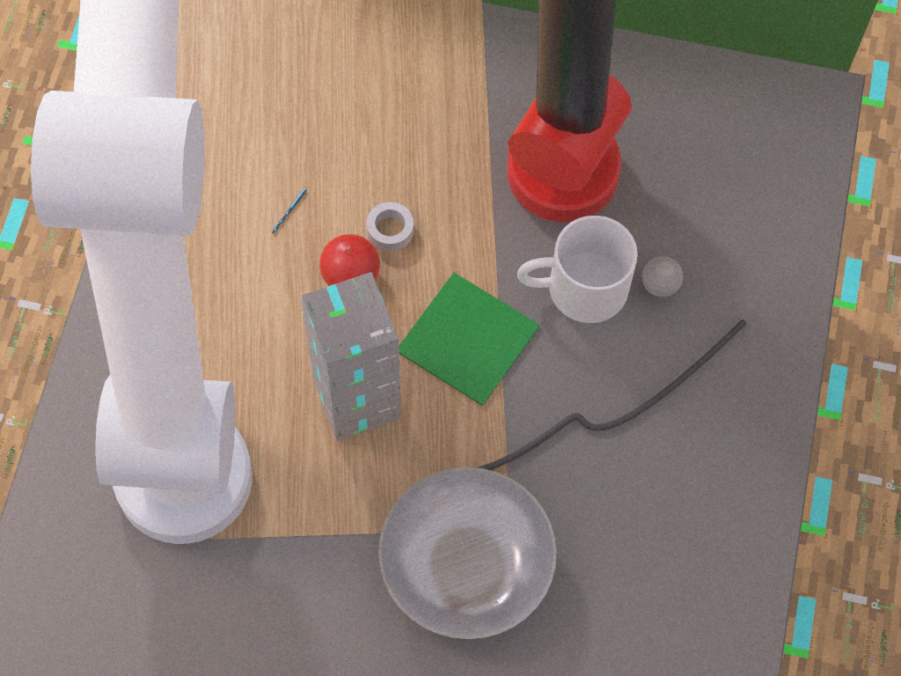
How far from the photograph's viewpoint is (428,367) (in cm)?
183.0

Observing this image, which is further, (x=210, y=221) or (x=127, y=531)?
(x=210, y=221)

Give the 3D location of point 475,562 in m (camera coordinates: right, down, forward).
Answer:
(0.025, 0.221, 1.748)

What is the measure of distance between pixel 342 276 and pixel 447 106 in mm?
261

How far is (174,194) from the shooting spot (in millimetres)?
1318

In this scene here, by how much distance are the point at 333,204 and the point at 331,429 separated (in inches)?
10.17

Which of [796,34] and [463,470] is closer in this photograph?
[463,470]

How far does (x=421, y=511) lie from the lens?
1.755 meters

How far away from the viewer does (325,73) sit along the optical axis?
197.4 cm

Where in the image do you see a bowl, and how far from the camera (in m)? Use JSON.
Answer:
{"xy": [467, 553], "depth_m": 1.752}

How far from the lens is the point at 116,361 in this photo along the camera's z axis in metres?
1.518

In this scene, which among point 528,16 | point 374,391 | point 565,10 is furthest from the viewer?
point 528,16

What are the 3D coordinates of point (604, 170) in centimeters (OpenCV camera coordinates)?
(16.4, -17.9, 189.2)

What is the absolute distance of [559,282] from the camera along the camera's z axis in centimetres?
181.5

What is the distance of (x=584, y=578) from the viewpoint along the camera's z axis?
5.735 feet

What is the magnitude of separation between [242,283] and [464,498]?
33.6cm

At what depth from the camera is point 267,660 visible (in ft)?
5.612

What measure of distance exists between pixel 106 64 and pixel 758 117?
85.1 cm
